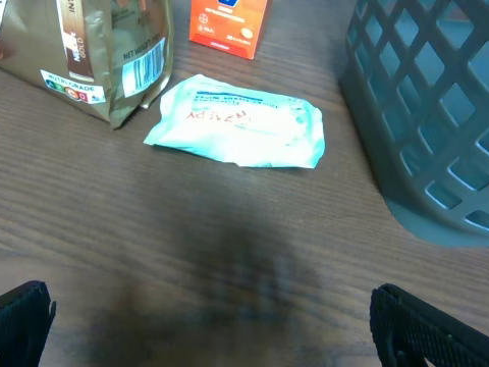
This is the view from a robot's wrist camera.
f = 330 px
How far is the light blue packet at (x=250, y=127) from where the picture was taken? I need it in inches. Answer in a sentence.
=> From the viewpoint of this photo, the light blue packet at (x=250, y=127) is 9.2 in away.
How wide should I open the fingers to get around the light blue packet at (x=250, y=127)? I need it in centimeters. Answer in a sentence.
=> A gripper closing on the light blue packet at (x=250, y=127) needs an opening of about 5.6 cm.
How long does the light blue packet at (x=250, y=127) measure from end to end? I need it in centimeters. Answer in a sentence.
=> The span of the light blue packet at (x=250, y=127) along its longest direction is 12.6 cm.
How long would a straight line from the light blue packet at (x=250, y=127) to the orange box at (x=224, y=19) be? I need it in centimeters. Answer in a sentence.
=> A string stretched from the light blue packet at (x=250, y=127) to the orange box at (x=224, y=19) would measure 13.0 cm.
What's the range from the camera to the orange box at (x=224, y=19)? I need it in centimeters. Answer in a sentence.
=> Along the camera's viewing axis, the orange box at (x=224, y=19) is 30.2 cm out.
